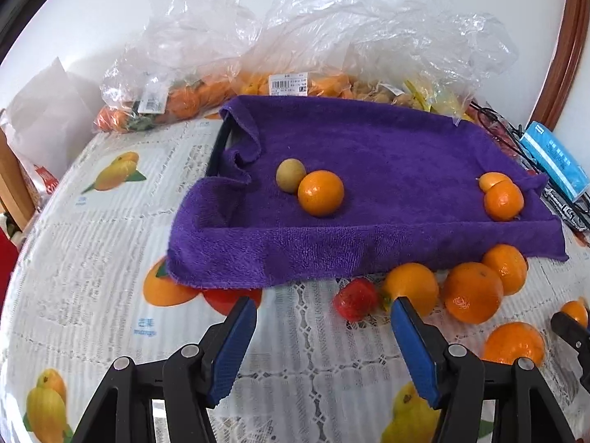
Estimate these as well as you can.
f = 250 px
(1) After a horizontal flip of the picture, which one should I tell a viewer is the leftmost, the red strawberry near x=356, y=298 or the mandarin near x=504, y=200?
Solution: the mandarin
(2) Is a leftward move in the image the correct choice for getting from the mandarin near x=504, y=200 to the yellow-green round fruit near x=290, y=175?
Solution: yes
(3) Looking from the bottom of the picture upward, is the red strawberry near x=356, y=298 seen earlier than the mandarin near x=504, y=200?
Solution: yes
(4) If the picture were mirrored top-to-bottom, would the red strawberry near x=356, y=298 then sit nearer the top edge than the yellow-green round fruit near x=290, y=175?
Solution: yes
